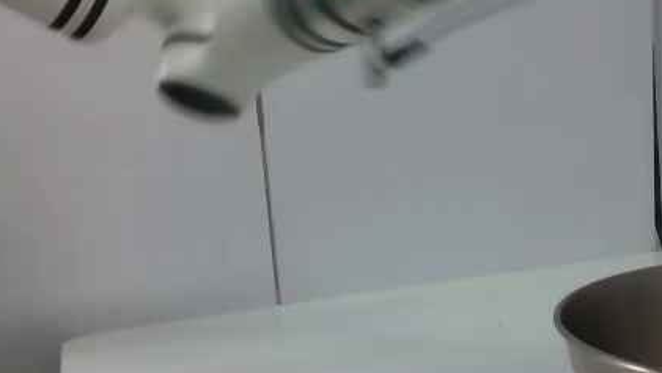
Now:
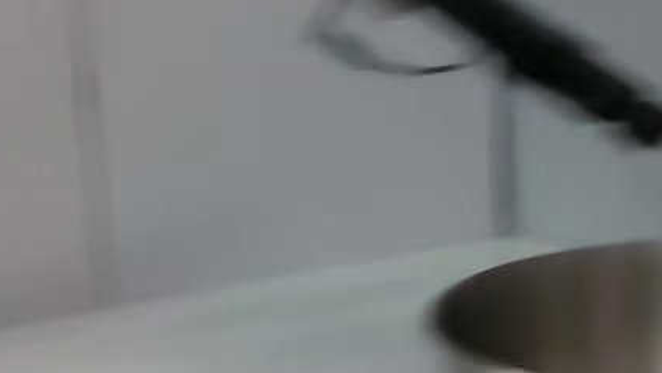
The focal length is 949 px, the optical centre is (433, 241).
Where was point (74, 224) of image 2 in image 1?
[237, 231]
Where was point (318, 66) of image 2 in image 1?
[468, 83]
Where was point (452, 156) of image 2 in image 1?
[597, 172]
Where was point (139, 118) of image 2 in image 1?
[299, 133]
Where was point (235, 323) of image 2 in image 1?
[383, 331]
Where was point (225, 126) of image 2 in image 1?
[378, 141]
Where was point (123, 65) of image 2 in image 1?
[286, 82]
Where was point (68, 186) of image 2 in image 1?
[233, 196]
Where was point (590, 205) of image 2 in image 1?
out of view
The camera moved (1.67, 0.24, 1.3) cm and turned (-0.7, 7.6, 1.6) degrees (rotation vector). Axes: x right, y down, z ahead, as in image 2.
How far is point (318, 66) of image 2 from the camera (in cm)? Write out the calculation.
Match in image 1: (468, 83)
Lens distortion: small
Without the rotation = (468, 83) rotated by (0.7, -7.6, -1.6) degrees = (337, 71)
Shift in x = 337 − 318 = 19 px
Pixels from centre = 337 − 433 = -96 px
Depth = (focal length × move right − pixels from centre × move ahead) ÷ shift = (949 × 1.67 − (-96) × 1.3) ÷ 19 = (1584.83 − (-124.8)) ÷ 19 = 1709.63 ÷ 19 = 90.0 cm
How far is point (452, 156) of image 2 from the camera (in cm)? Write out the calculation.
Match in image 1: (597, 172)
Lens distortion: small
Without the rotation = (597, 172) rotated by (0.7, -7.6, -1.6) degrees = (468, 159)
Shift in x = 468 − 452 = 16 px
Pixels from centre = 468 − 433 = 35 px
Depth = (focal length × move right − pixels from centre × move ahead) ÷ shift = (949 × 1.67 − 35 × 1.3) ÷ 16 = (1584.83 − 45.5) ÷ 16 = 1539.33 ÷ 16 = 96.2 cm
